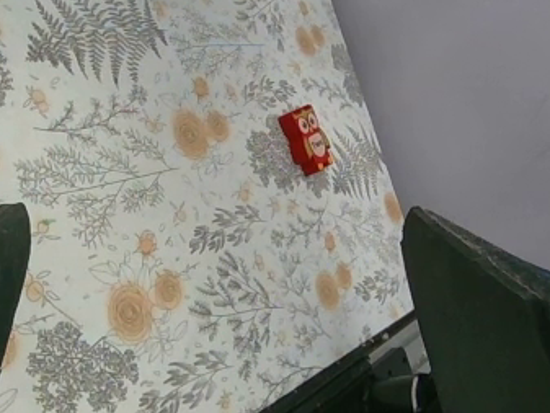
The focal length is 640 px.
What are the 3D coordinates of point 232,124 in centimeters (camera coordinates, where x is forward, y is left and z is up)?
(60.7, 4.1, 7.8)

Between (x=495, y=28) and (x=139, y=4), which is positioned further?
(x=495, y=28)

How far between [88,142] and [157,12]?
0.547ft

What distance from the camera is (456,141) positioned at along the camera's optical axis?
84.8 centimetres

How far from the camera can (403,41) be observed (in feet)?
2.845

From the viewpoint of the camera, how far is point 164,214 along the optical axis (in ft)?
1.647

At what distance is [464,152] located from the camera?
33.29 inches

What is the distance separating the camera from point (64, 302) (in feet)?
1.342

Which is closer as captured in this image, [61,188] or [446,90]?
[61,188]

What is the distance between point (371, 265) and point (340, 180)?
10.3 cm

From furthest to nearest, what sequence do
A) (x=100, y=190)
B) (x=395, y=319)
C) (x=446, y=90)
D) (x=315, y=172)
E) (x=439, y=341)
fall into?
1. (x=446, y=90)
2. (x=395, y=319)
3. (x=315, y=172)
4. (x=100, y=190)
5. (x=439, y=341)

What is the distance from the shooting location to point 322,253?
0.672 m

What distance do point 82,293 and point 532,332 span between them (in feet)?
1.209

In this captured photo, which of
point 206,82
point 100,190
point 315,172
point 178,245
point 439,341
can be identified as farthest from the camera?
point 315,172

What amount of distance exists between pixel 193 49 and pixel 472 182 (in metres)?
0.434

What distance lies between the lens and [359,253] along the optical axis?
2.417 ft

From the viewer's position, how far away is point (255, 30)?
68.7cm

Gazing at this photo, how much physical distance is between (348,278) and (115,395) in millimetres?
336

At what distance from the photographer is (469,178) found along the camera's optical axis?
33.35 inches

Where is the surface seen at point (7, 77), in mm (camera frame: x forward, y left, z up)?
(412, 180, 86)

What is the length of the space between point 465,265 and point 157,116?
17.17 inches

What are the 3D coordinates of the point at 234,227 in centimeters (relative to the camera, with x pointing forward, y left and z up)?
(56.9, 3.7, -1.8)

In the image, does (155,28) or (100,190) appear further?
(155,28)
